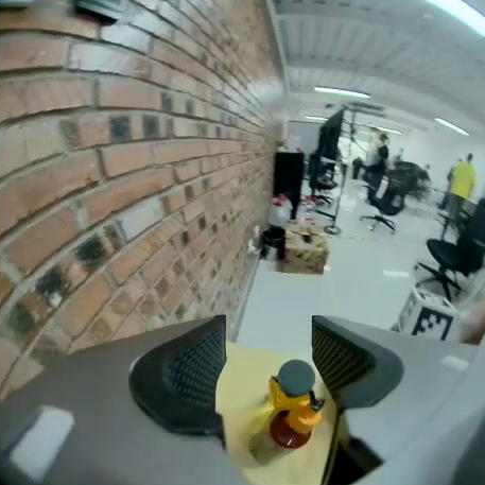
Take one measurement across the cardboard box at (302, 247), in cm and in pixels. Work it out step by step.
Physical size ≈ 39.2 cm
Edge pixels: (286, 246), (328, 249)
Size in pixels = √((328 − 286)² + (249 − 246)²) = 42 px
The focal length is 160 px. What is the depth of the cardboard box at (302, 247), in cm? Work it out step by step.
Distance from the camera = focal length × physical size ÷ size in pixels = 160 × 39.2 ÷ 42 = 149.3 cm
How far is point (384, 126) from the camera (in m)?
3.322
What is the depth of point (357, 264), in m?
1.686
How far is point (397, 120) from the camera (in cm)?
309.1
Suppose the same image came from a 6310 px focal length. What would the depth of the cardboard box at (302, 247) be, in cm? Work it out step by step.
Distance from the camera = focal length × physical size ÷ size in pixels = 6310 × 39.2 ÷ 42 = 5889.3 cm
